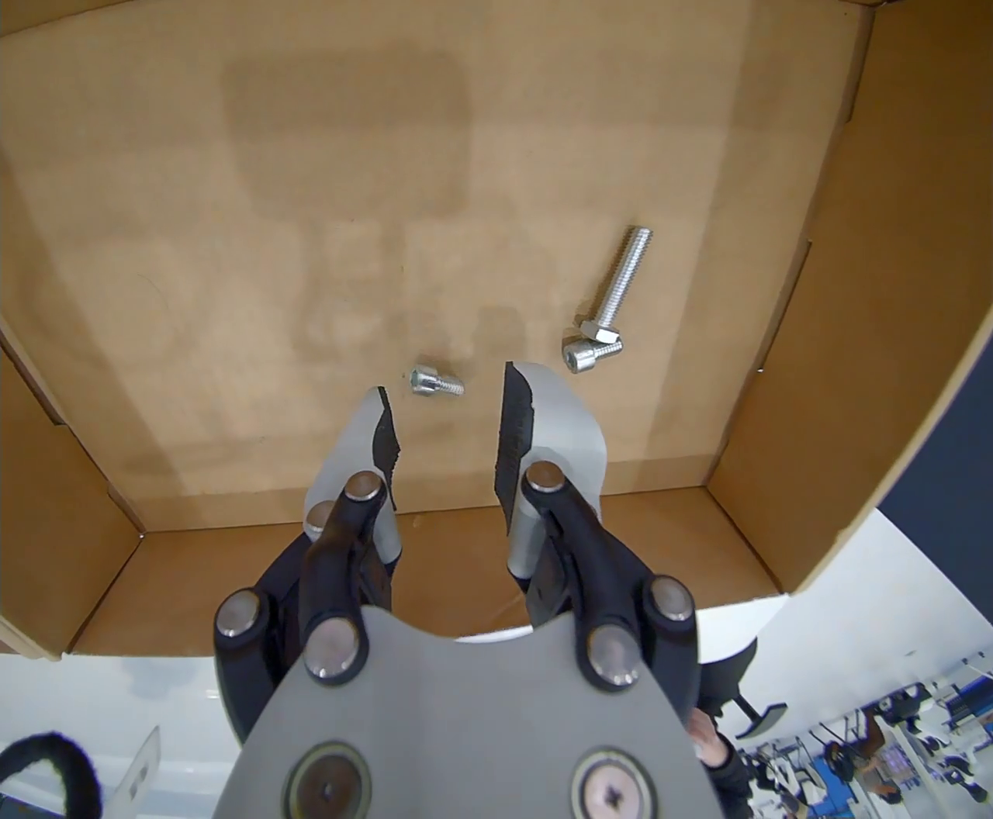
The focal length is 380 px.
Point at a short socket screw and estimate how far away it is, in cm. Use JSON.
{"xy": [436, 382], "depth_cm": 14.7}
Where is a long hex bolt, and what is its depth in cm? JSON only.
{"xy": [621, 280], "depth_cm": 12.8}
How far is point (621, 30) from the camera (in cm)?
9.6
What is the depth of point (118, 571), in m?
0.168
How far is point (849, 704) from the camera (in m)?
2.896
